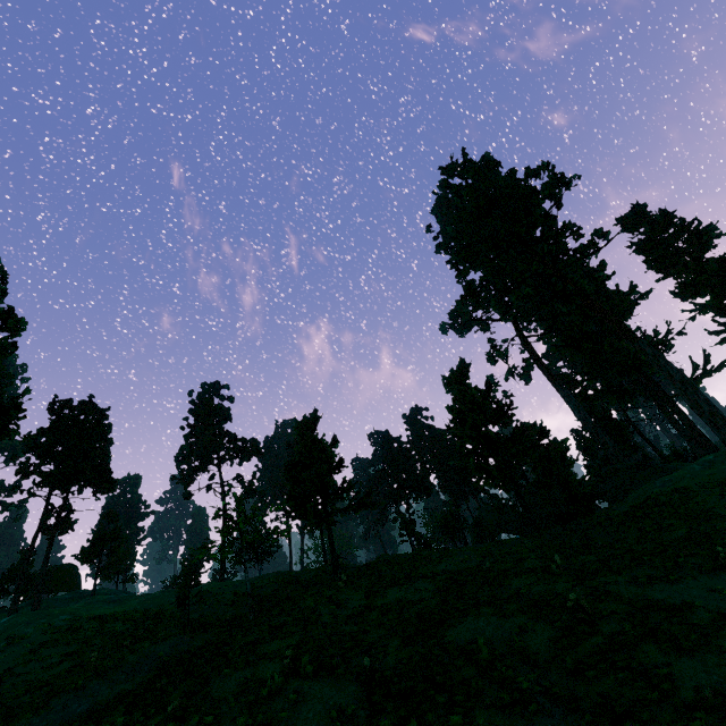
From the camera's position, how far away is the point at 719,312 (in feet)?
153

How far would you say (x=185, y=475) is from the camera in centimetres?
5291

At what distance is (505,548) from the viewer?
82.8ft

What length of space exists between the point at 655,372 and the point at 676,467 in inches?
600

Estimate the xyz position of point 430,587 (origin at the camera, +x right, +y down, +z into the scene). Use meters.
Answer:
(3.21, 10.67, 17.28)

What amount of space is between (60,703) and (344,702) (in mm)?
12641

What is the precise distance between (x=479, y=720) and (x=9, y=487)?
9573 centimetres

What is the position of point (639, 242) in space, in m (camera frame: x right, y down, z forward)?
(44.21, -19.33, 58.09)

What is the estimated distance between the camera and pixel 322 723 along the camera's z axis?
29.4 ft

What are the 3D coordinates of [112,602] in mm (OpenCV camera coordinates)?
(-23837, 22864, 34594)

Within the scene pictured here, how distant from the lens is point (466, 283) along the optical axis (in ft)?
144

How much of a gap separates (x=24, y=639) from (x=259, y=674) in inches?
972

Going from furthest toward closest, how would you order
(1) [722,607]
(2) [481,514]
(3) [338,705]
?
(2) [481,514] → (1) [722,607] → (3) [338,705]

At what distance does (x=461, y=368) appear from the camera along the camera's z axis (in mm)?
35750

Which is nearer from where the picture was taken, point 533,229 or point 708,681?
point 708,681

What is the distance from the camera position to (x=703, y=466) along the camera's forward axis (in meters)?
31.8

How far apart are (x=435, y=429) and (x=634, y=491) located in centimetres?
3778

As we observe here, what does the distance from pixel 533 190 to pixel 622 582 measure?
41715 mm

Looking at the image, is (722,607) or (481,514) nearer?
(722,607)

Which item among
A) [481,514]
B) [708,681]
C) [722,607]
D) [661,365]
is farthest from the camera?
[481,514]

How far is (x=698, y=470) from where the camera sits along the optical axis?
31562 mm

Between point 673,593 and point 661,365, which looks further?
point 661,365

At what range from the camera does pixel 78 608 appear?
30734 mm
